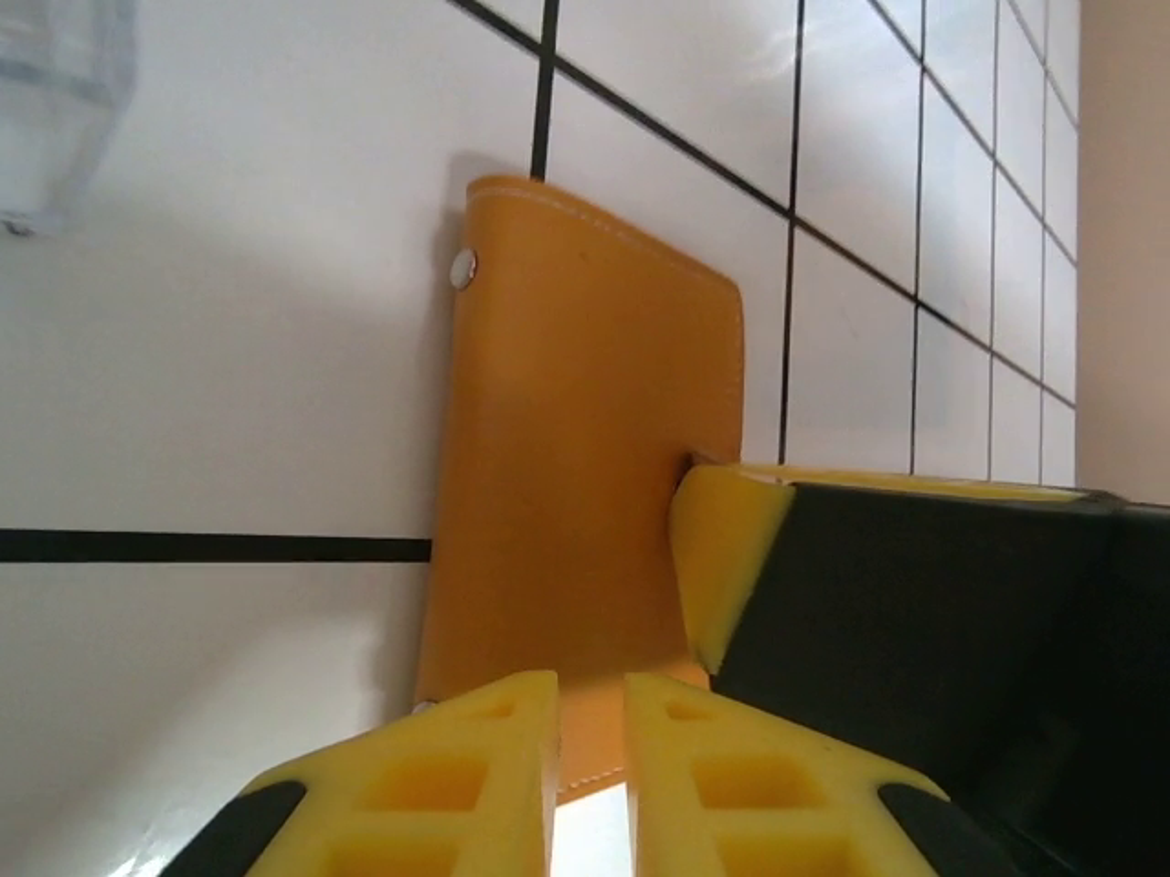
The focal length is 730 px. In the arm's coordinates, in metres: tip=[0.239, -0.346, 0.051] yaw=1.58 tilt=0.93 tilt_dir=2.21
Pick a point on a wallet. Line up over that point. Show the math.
Wallet: pixel (598, 364)
Going straight down, the gripper lands at: (443, 660)
Error right in the image ≈ 0.030 m
Error up in the image ≈ 0.051 m
Image right, in the arm's axes = (cos(yaw), sin(yaw)) = (cos(1.58), sin(1.58)) = (-0.009, 1.000)
Image up, in the arm's axes = (-sin(yaw), cos(yaw)) = (-1.000, -0.009)
Move = error right * image right + error up * image up = 0.030 * (-0.009, 1.000) + 0.051 * (-1.000, -0.009) = (-0.051, 0.030) m
New position = tip + move = (0.239, -0.346) + (-0.051, 0.030) = (0.188, -0.316) m
Distance to move = sqrt((-0.051)^2 + 0.030^2) = 0.059 m
Lined up to begin with (within 0.02 m)? 0.059 >= 0.02, so no
